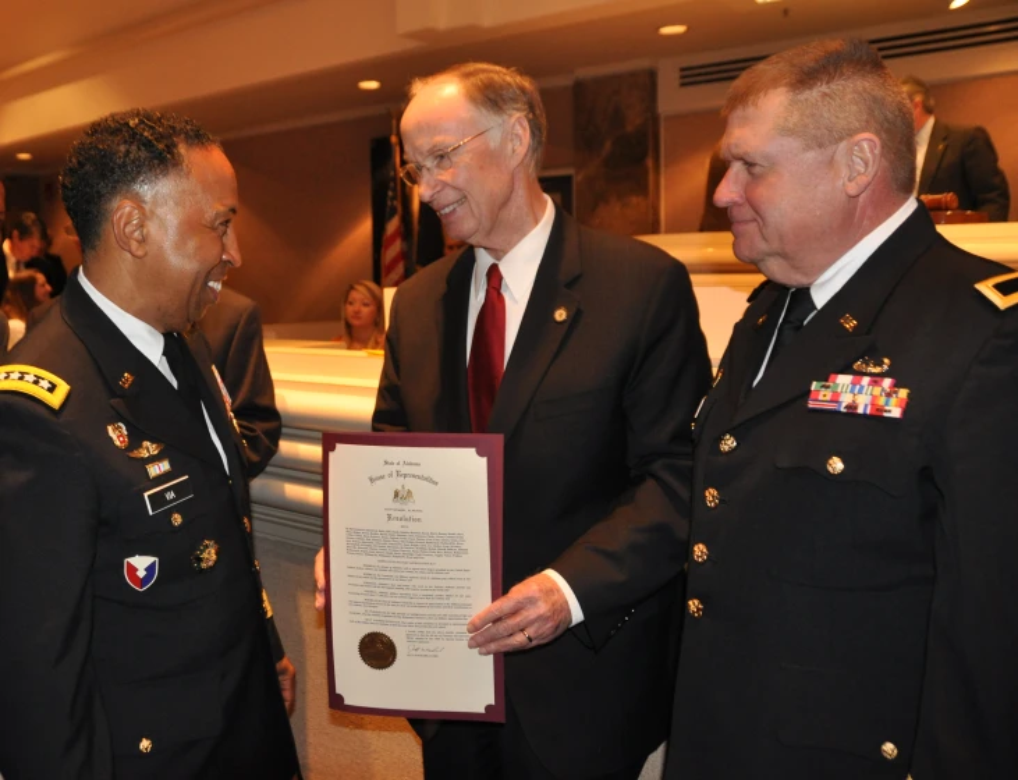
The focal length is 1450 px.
Given 3 feet, is the framed resolution document nearer the camera than that?
(A) Yes (B) No
Answer:
B
Depth of the eyeglasses from the viewer?
(A) 4.5 feet (B) 6.6 feet (C) 9.7 feet
Answer:
B
What's the distance to the spot at (474, 545) from the camera position?
(A) 6.0 feet (B) 12.7 feet
Answer:
A
What distance separates the spot at (560, 575) from the camera?
(A) 6.0 feet (B) 9.6 feet
Answer:
A
How far away does the spot at (151, 315) sit from the point where this was shot?
(A) 3.2 feet (B) 11.5 feet (C) 6.0 feet (D) 22.0 feet
Answer:
C
Work out how far the spot at (614, 641) is from the eyeglasses seen at (435, 160).
(A) 8.3 feet (B) 2.3 feet (C) 4.4 feet
Answer:
B
